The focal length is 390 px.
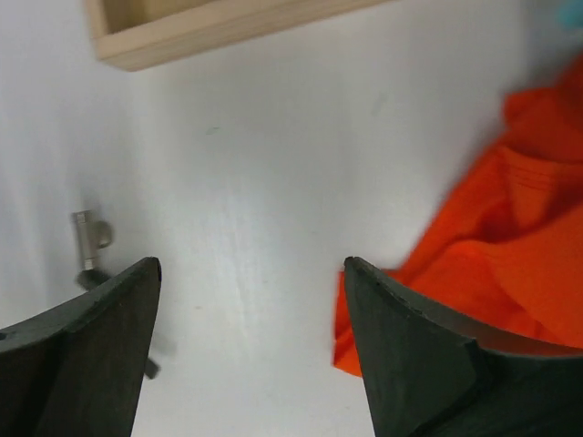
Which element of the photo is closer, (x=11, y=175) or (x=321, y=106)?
(x=321, y=106)

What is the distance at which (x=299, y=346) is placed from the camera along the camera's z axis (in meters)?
0.346

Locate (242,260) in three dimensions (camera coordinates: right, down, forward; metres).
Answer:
(-0.043, 0.037, 0.341)

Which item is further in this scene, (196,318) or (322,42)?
(196,318)

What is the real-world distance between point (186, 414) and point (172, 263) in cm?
15.2

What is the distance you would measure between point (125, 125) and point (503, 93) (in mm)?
302

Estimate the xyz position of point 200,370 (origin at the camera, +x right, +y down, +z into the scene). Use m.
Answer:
(-0.086, 0.143, 0.364)

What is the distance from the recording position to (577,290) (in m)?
0.261

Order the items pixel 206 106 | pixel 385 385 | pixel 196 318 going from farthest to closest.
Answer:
1. pixel 196 318
2. pixel 206 106
3. pixel 385 385

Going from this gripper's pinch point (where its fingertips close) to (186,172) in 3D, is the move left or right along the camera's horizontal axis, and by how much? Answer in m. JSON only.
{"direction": "left", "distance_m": 0.076}

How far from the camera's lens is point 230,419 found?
1.204 ft

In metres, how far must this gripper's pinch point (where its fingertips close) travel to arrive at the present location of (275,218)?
0.184

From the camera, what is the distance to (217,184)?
1.096ft

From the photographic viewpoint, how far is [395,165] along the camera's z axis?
313mm

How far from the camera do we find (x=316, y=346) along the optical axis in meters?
0.344

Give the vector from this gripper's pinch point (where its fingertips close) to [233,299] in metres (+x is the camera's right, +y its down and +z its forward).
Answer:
(-0.036, 0.056, 0.200)

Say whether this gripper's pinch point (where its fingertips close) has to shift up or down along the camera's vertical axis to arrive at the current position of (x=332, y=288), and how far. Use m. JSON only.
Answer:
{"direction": "down", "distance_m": 0.041}

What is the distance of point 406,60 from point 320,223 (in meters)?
0.139

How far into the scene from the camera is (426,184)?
0.312 meters

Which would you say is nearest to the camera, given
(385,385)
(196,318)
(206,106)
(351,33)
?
(385,385)

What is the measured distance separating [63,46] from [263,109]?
194 millimetres

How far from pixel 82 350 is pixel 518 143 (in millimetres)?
280

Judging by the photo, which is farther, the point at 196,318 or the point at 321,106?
the point at 196,318

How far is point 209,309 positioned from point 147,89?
0.662ft

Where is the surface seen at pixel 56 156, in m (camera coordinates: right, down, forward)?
(-0.221, -0.059, 0.351)

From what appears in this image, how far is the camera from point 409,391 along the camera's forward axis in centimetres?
9.0

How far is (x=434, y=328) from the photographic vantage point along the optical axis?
0.273ft
